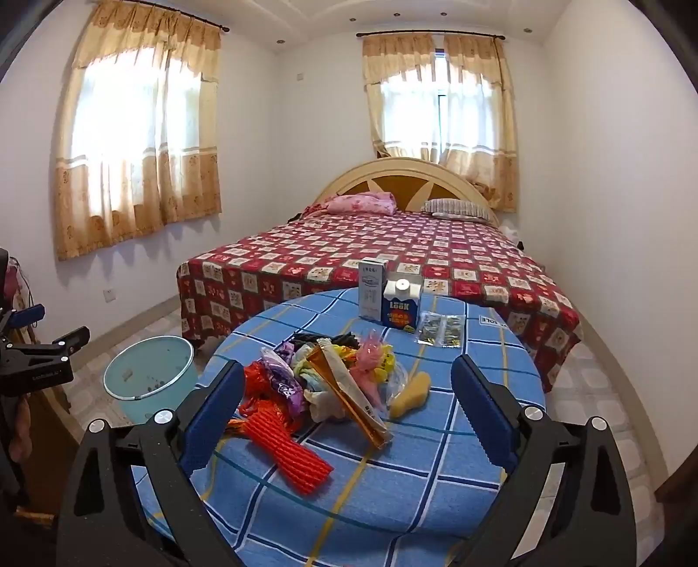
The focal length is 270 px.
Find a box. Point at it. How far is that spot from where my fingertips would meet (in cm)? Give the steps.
Where the fingertips would meet: pixel (347, 360), depth: about 12.9 cm
Box: pixel (401, 296), depth: about 52.5 cm
Ahead = object depth - fingertip depth = 52.5 - 12.9 = 39.6 cm
Right of the fingertips: about 10.9 cm
Down from the fingertips: about -1.6 cm
Straight-line distance = sqrt(ahead^2 + right^2 + down^2) = sqrt(39.6^2 + 10.9^2 + (-1.6)^2) = 41.1 cm
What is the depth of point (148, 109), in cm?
122.0
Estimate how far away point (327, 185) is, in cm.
279.0
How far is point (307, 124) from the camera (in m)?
2.664
